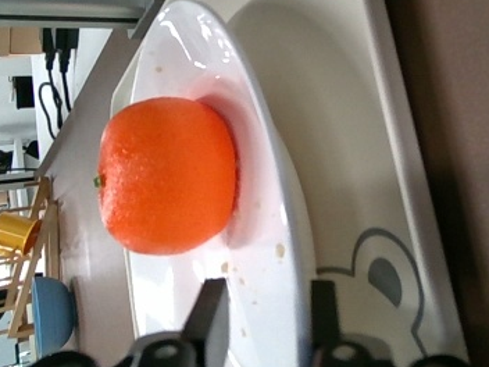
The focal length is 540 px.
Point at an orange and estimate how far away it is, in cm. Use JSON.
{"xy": [167, 163], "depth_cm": 22.5}
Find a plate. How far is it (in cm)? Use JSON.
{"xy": [188, 56], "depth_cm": 25.2}
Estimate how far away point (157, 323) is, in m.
0.347
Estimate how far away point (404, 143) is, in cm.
14.8
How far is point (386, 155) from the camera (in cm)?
16.3
